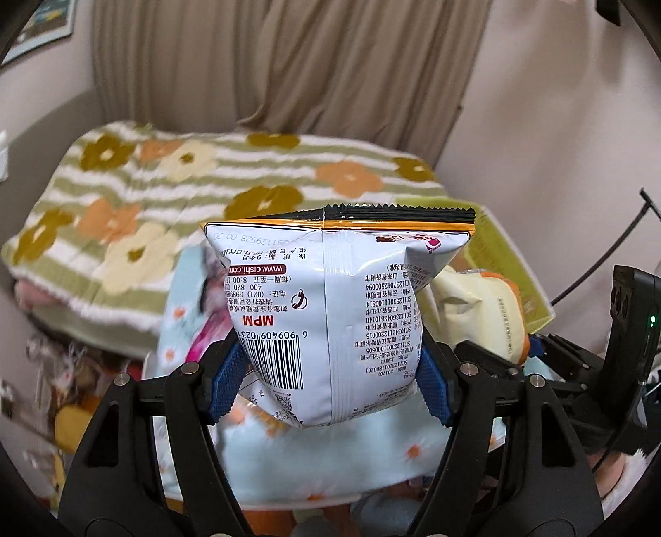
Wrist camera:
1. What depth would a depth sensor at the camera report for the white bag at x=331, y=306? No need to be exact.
8 centimeters
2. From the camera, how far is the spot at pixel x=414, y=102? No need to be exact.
123 centimeters
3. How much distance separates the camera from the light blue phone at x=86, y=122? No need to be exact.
I can't answer that: there isn't a light blue phone in the photo.
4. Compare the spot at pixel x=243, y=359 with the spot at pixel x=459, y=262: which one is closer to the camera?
The spot at pixel x=243, y=359
